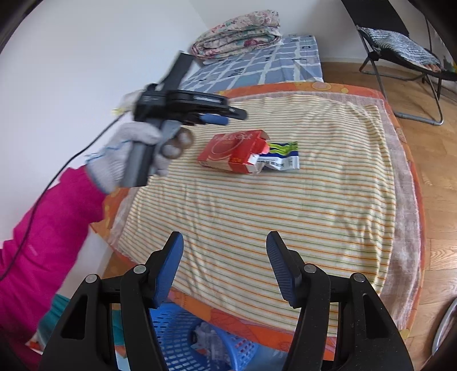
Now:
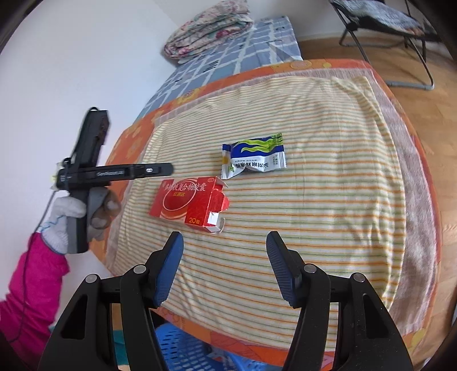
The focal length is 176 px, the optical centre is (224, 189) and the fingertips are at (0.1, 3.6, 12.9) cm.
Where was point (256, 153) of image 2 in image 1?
[274, 154]
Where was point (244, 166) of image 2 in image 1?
[264, 163]
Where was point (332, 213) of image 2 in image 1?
[333, 212]
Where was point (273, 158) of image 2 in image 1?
[288, 160]
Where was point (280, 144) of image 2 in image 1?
[295, 150]
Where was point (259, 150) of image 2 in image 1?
[277, 153]
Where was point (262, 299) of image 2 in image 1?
[265, 279]
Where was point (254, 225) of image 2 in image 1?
[265, 214]
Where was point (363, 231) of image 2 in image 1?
[357, 230]
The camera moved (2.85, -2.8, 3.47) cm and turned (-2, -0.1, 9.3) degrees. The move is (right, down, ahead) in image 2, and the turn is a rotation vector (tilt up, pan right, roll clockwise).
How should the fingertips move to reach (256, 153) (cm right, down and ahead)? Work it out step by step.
In image 1: (274, 154)
Lens distortion: small
Corrected for the turn = (274, 154) rotated by (2, 0.1, -9.3) degrees = (268, 140)
Parallax in y = 140 - 153 = -13 px
Pixels from centre = 140 - 189 = -49 px
Depth = (focal length * move down - pixels from centre * move ahead) / parallax = (176 * (-2.8) - (-49) * 3.47) / (-13) = (-492.8 - (-170.03)) / (-13) = -322.77 / (-13) = 24.8 cm
Right of the camera ~ 4.6 cm
Down from the camera ~ -5.2 cm
Offset = (right, down, depth) - fingertips = (4.6, -5.2, 24.8) - (0.1, 3.6, 12.9) = (4.5, -8.8, 11.9) cm
Between the fingers? no
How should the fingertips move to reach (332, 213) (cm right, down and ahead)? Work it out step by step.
In image 1: (333, 212)
Lens distortion: too large to triangulate
Depth ~ 17.7 cm
Right of the camera ~ 12.6 cm
Down from the camera ~ 2.8 cm
Offset = (right, down, depth) - fingertips = (12.6, 2.8, 17.7) - (0.1, 3.6, 12.9) = (12.5, -0.8, 4.8) cm
Between the fingers? no
